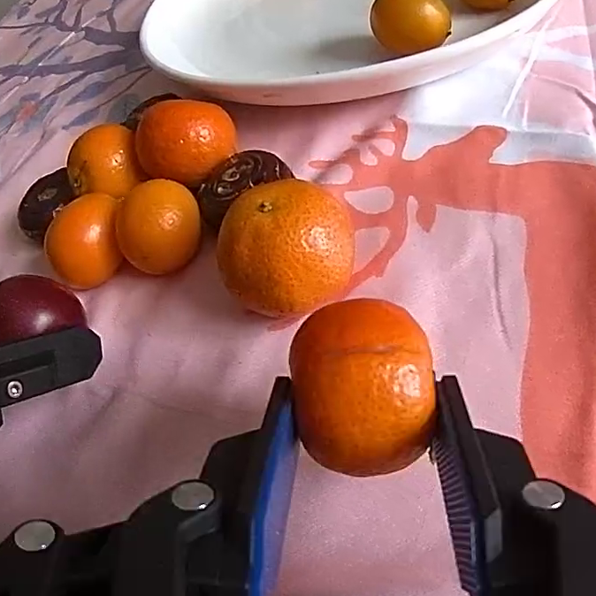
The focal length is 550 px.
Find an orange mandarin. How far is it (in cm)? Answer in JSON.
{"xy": [362, 386], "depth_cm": 10.6}
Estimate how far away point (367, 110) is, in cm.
24.5
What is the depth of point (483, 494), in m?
0.076
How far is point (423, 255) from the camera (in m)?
0.191
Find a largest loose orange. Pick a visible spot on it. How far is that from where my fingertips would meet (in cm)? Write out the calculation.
Where the fingertips would meet: pixel (375, 406), depth ≈ 12.9 cm
Largest loose orange: pixel (286, 248), depth ≈ 16.0 cm
Ahead = object depth − fingertip depth = 16.0 − 12.9 = 3.1 cm
Right of the fingertips ≈ -2.6 cm
Down from the fingertips ≈ -3.9 cm
Straight-line distance = √(ahead² + right² + down²) = √(3.1² + (-2.6)² + (-3.9)²) = 5.6 cm
